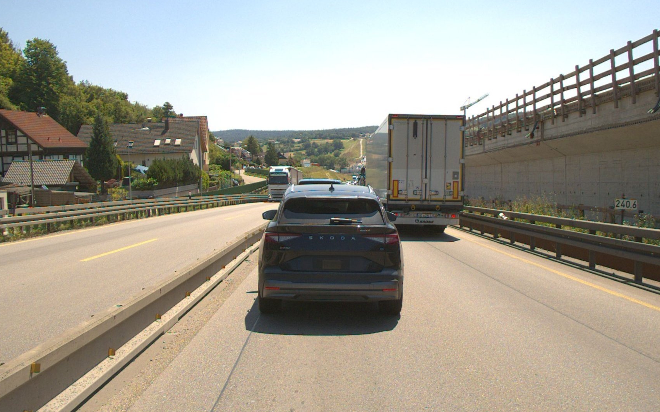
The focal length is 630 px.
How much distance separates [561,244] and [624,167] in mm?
5425

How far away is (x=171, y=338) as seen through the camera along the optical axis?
6549mm

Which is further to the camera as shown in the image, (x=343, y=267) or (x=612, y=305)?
(x=612, y=305)

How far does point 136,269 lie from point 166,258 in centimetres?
201

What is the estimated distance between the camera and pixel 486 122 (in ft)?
112

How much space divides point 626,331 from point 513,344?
158 centimetres

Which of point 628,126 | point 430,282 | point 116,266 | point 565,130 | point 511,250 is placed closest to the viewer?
point 430,282

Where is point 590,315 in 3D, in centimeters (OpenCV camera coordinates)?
(336, 135, 810)

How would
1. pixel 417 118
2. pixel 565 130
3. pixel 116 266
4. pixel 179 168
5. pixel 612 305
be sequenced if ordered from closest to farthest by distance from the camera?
pixel 612 305 → pixel 116 266 → pixel 417 118 → pixel 565 130 → pixel 179 168

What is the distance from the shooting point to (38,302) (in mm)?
8946

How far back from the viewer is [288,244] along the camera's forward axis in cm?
699

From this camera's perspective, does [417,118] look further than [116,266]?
Yes

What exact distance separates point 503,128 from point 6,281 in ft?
85.2

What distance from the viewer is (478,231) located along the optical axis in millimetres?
24432

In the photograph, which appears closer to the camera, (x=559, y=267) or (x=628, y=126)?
(x=559, y=267)

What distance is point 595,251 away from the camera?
13.6 metres

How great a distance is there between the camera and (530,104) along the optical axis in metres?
27.1

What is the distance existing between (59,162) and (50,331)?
58.0 metres

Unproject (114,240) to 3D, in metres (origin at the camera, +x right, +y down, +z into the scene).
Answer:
(-6.62, 1.00, 19.15)

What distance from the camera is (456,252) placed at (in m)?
16.0

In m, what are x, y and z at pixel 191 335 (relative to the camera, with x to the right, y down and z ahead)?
(-1.50, 1.34, 6.81)

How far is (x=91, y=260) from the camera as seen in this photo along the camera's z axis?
46.0ft

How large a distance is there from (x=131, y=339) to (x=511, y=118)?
2687 cm
